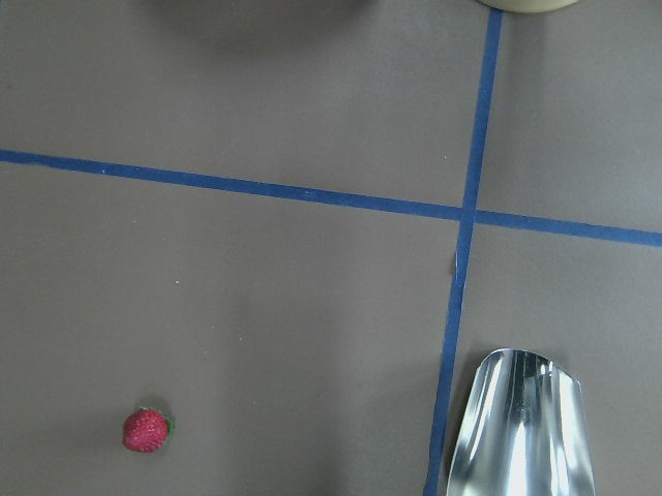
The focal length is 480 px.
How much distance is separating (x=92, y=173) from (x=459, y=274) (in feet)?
0.980

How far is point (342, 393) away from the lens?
0.361m

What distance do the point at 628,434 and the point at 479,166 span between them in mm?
222

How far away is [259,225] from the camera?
14.57 inches

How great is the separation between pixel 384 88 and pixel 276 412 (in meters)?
0.261

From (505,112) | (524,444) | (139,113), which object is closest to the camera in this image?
(524,444)

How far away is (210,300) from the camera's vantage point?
1.219 ft

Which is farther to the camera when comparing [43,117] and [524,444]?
[43,117]

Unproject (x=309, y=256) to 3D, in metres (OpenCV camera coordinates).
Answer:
(-0.017, 0.008, 0.366)

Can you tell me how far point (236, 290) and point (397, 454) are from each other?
0.173 meters

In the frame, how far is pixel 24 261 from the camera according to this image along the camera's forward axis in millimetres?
385

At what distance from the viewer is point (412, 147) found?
0.362m

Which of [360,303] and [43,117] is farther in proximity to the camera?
[43,117]

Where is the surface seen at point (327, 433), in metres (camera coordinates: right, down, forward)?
(-0.004, 0.141, 0.361)

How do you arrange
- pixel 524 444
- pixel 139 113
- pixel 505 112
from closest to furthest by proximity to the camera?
pixel 524 444
pixel 505 112
pixel 139 113

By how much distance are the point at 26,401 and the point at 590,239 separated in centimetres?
45.3

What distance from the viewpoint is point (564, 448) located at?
0.333m

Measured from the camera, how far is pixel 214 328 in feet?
1.216

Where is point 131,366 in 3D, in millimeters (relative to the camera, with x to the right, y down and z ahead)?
(-157, 94, 375)

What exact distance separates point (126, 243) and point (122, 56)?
15.0 centimetres

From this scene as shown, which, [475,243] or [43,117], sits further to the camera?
[43,117]

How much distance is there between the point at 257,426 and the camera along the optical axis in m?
0.366

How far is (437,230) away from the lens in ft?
1.177
